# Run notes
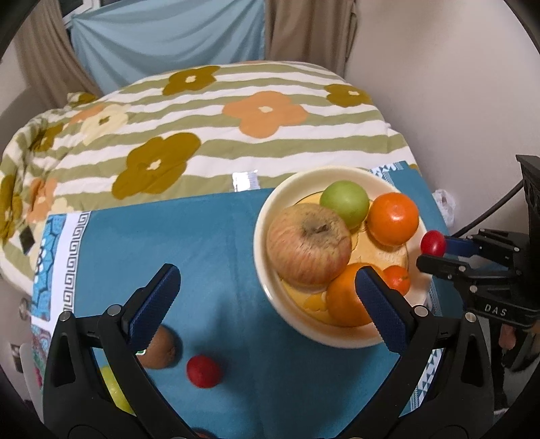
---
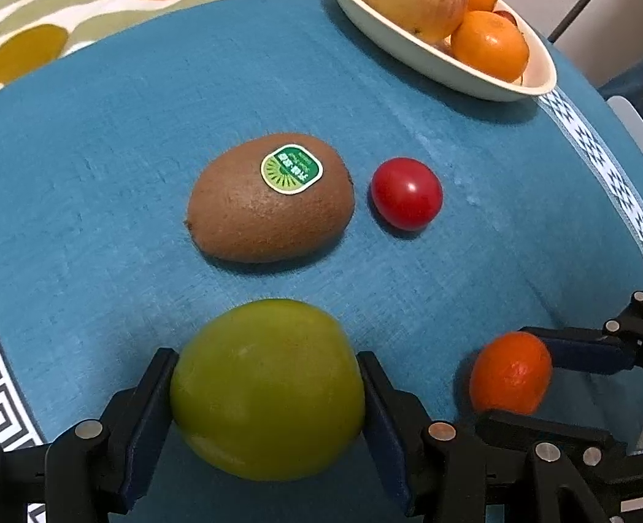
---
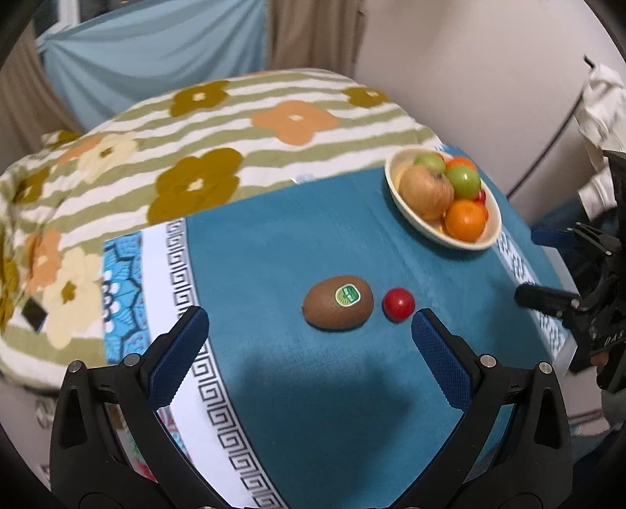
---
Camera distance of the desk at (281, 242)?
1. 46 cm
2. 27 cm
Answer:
2.
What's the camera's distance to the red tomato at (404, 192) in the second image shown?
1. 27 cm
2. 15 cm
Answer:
2.
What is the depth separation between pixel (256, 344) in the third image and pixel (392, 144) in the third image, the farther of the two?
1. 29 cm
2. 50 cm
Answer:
2.
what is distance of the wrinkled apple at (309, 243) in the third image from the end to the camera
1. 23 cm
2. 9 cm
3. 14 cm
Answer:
3.
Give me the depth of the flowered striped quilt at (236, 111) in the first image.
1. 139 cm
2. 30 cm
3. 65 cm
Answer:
3.
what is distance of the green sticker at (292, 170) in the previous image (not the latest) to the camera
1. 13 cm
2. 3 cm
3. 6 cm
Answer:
1.
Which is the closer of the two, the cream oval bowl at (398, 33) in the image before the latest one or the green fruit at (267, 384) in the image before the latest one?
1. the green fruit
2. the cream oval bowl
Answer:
1.
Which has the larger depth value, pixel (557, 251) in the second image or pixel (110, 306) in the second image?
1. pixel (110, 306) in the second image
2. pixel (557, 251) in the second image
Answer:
2.
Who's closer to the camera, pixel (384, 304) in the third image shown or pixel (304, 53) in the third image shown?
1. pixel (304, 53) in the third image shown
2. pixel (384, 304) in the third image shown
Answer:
2.
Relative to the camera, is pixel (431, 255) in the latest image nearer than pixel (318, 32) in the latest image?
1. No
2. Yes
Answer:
2.
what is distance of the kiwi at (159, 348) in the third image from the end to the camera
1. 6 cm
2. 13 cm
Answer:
2.
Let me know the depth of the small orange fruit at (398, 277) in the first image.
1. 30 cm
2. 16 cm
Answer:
2.
